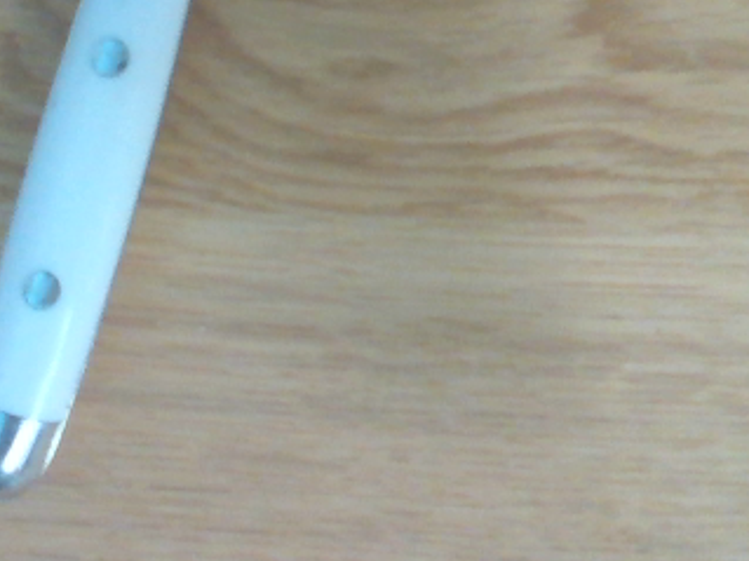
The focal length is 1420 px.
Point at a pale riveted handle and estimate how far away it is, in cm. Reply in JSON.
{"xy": [88, 165], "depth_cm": 18.6}
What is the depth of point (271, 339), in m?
0.201
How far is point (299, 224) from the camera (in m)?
0.201
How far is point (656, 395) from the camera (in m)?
0.199
